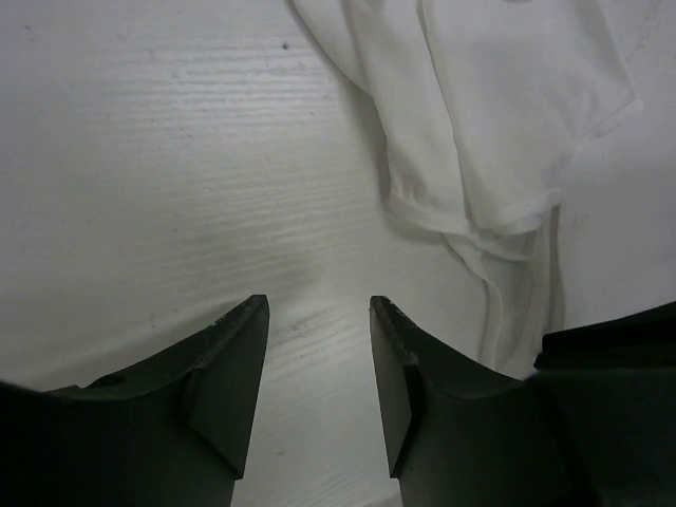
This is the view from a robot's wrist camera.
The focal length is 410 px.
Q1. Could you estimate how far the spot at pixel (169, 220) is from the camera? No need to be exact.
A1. approximately 14 centimeters

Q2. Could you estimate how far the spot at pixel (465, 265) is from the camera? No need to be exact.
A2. approximately 22 centimeters

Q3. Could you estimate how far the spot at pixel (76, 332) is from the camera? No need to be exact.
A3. approximately 13 centimeters

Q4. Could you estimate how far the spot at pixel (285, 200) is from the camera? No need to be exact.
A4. approximately 16 centimeters

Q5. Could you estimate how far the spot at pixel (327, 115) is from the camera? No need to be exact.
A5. approximately 17 centimeters

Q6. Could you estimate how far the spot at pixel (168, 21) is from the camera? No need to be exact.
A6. approximately 14 centimeters

